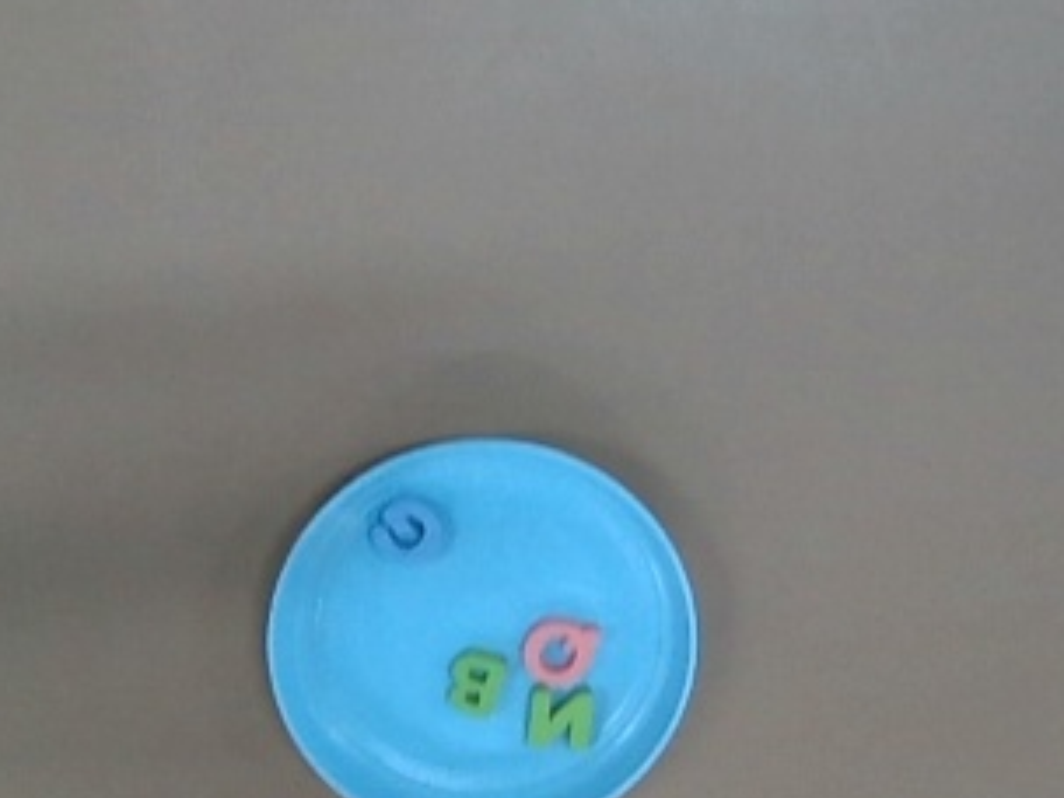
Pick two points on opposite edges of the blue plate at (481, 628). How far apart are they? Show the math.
True size ≈ 19.6 cm
Edge pixels: (271, 640), (694, 640)
Apparent size = 694 − 271 = 423 px
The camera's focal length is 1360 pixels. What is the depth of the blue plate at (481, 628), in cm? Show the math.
Distance from the camera = focal length × true size / apparent size = 1360 × 19.6 / 423 = 63.0 cm
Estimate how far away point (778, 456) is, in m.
0.638
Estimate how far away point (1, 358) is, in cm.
61.3
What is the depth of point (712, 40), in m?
0.599
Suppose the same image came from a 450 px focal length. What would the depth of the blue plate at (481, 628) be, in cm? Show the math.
Distance from the camera = focal length × true size / apparent size = 450 × 19.6 / 423 = 20.9 cm
